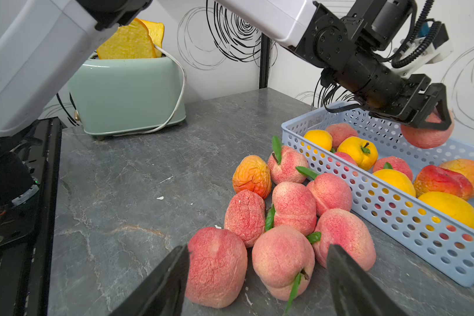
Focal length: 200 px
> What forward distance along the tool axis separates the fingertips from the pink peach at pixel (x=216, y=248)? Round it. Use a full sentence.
For the fingertips to be even with the pink peach at pixel (x=216, y=248), the arm must advance 7 centimeters.
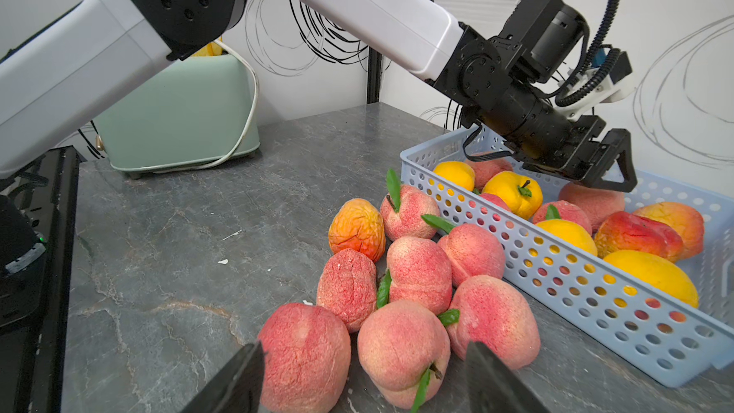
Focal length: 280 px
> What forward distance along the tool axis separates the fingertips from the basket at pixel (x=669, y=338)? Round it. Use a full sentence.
For the fingertips to be even with the basket at pixel (x=669, y=338), the arm must advance 9 centimeters.
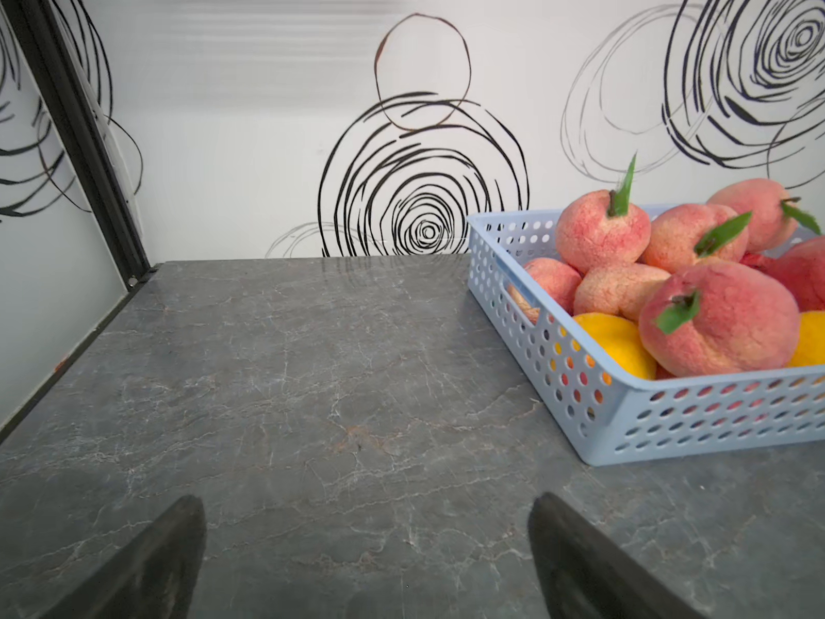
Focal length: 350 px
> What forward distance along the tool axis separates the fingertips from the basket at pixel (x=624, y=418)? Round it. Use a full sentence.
For the fingertips to be even with the basket, the arm must advance 9 centimeters.
